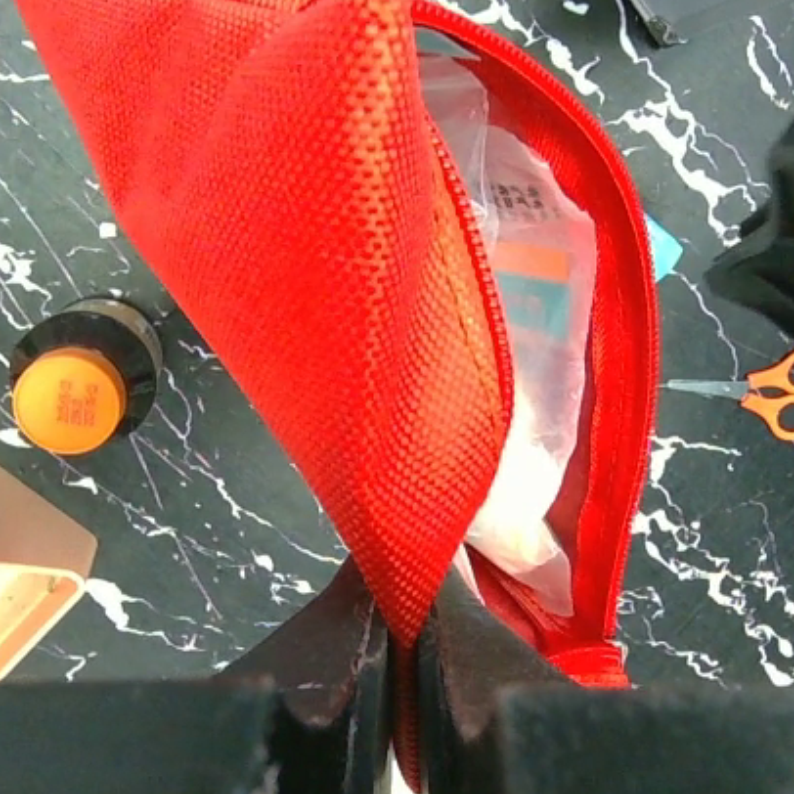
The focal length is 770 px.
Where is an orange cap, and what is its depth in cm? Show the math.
Position in the image: (69, 399)
Edges: (12, 401), (126, 401)
Size in pixels = 126 - 12 = 114 px
True size ≈ 3.0 cm
Depth = focal length * true size / size in pixels = 770 * 3.0 / 114 = 20.3 cm
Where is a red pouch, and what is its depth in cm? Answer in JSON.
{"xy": [278, 175], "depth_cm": 7.5}
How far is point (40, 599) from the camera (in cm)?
32.0
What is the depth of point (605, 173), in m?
0.132
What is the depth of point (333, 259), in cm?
7.5
